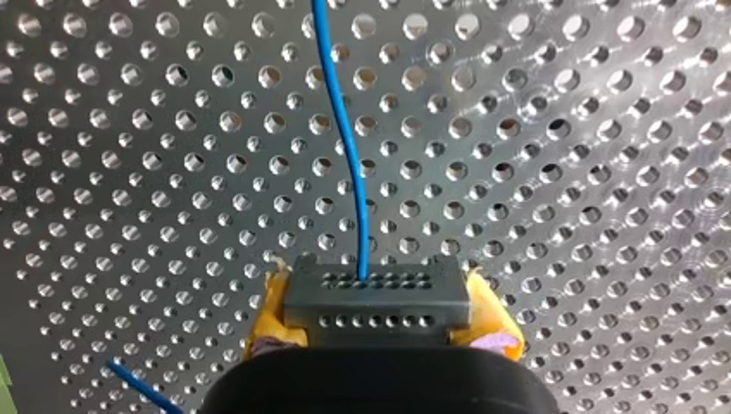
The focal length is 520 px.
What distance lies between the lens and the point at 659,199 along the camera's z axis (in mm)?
228

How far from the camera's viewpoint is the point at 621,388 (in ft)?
0.932

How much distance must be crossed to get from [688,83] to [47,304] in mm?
336

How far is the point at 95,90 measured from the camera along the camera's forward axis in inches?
9.00

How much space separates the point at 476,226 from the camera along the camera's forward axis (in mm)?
247

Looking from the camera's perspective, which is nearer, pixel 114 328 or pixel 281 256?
pixel 281 256

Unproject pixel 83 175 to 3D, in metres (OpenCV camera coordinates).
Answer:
(-0.136, -0.022, 0.250)

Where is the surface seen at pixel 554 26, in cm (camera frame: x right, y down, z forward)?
(7.1, -7.4, 19.8)

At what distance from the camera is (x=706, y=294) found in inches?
9.83

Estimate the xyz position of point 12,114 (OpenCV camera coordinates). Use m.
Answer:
(-0.163, -0.049, 0.238)

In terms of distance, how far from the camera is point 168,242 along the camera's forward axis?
265 mm

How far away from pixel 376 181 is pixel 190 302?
0.419 ft

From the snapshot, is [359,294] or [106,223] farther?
[106,223]

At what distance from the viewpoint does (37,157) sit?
0.250 meters

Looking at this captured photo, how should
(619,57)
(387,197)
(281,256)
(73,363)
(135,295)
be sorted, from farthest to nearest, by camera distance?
(73,363) > (135,295) > (281,256) > (387,197) > (619,57)

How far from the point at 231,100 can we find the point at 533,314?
7.08 inches

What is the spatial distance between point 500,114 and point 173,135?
14.5 cm

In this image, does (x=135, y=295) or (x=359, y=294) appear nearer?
(x=359, y=294)

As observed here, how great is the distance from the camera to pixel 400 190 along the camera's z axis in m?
0.238

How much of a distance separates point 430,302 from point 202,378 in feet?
0.782

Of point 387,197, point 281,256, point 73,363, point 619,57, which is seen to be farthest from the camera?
point 73,363

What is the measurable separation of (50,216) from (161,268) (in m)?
0.060

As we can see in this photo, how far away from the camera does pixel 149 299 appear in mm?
287
